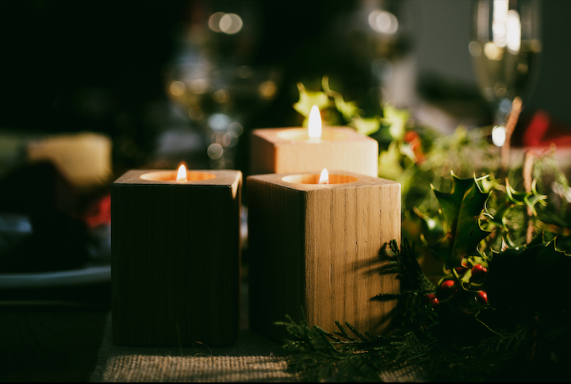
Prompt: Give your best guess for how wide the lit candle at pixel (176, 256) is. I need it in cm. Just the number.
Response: 7.1

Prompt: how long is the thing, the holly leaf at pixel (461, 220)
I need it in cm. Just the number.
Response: 4.9

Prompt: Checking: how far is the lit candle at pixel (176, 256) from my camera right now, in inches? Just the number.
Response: 17.2

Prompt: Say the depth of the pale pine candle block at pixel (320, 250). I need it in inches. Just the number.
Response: 16.9

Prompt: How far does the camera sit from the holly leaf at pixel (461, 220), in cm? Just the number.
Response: 43.8

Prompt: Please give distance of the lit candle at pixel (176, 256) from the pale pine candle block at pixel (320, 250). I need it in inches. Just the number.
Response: 3.2

